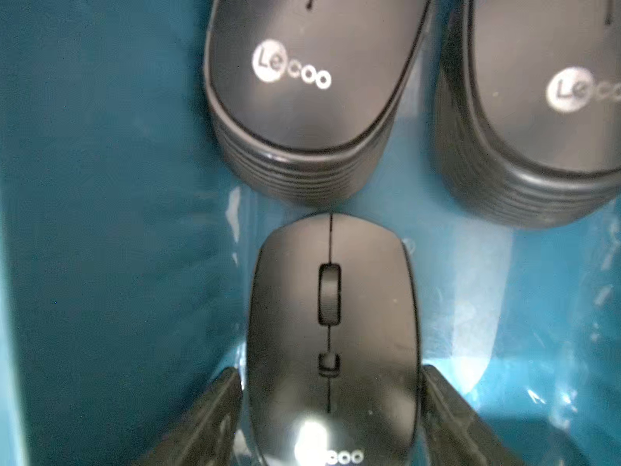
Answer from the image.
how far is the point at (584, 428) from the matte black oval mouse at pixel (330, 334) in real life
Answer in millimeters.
108

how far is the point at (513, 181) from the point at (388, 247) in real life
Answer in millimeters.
38

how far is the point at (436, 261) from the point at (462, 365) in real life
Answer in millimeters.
40

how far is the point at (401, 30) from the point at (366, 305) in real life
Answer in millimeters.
70

